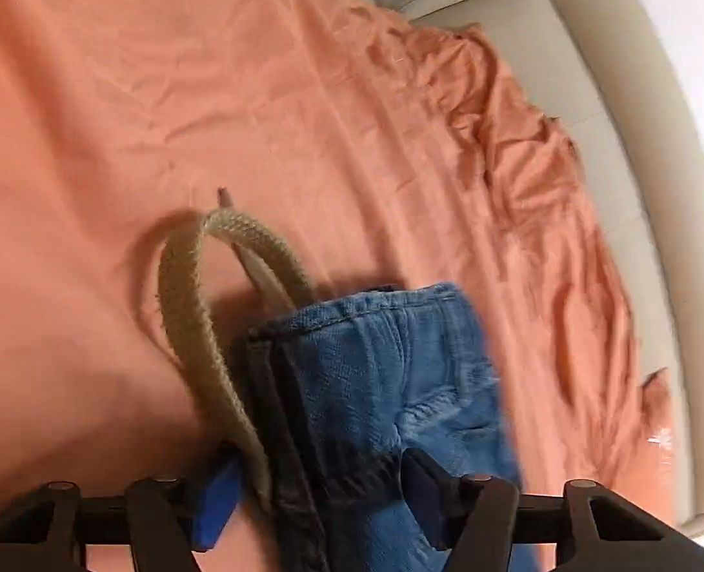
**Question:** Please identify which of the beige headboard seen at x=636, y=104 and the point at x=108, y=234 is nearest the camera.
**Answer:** point at x=108, y=234

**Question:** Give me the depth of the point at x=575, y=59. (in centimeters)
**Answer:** 97.2

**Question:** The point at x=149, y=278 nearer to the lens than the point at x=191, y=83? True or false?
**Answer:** True

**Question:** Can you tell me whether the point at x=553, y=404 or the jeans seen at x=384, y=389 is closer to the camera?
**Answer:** jeans seen at x=384, y=389

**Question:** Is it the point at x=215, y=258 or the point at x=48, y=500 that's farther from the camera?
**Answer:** point at x=215, y=258

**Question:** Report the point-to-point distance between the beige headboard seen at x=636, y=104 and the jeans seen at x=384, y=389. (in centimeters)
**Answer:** 116.9

